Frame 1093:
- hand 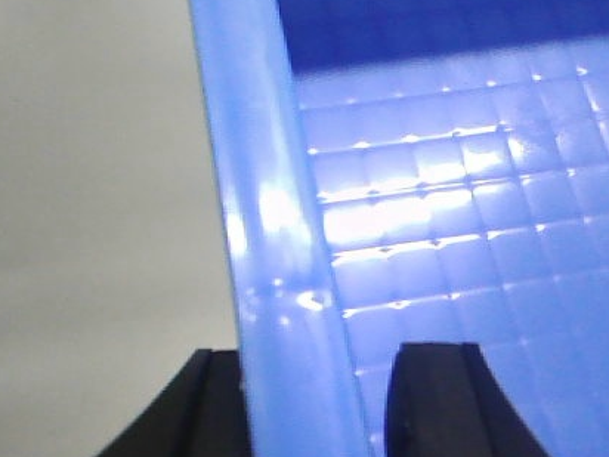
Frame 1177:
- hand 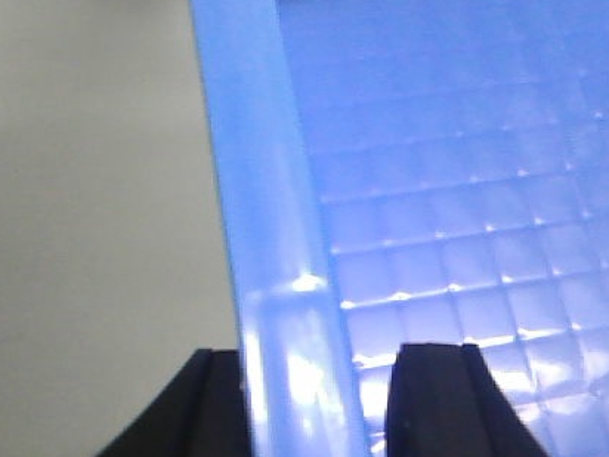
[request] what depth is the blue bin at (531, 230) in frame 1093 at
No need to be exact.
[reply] 28 cm
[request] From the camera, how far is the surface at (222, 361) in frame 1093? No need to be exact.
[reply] 11 cm
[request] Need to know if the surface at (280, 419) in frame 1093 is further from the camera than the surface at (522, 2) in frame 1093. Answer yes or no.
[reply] No
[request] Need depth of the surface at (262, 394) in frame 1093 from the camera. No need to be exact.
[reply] 10 cm
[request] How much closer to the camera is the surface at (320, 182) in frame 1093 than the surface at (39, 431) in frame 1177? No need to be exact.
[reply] 86 cm
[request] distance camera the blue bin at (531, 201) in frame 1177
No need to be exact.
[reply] 28 cm
